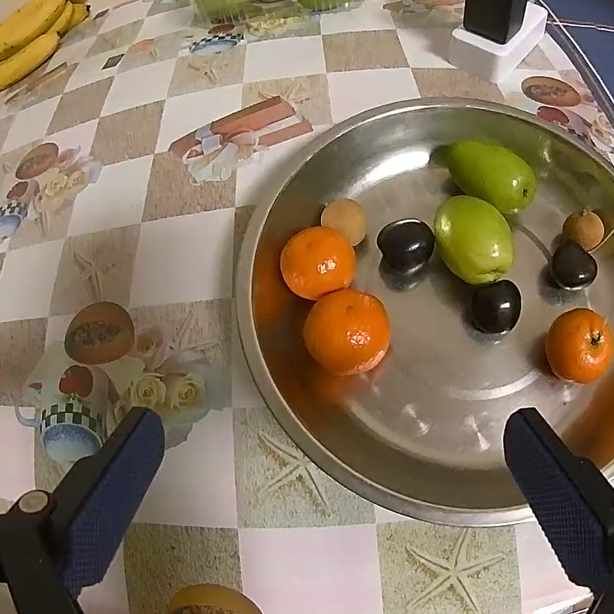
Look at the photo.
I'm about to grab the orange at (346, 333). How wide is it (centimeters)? 3.9 centimeters
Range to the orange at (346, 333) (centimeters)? 18.8 centimeters
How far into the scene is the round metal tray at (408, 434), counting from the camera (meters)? 0.197 meters
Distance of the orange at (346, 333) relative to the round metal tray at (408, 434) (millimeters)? 60 millimeters
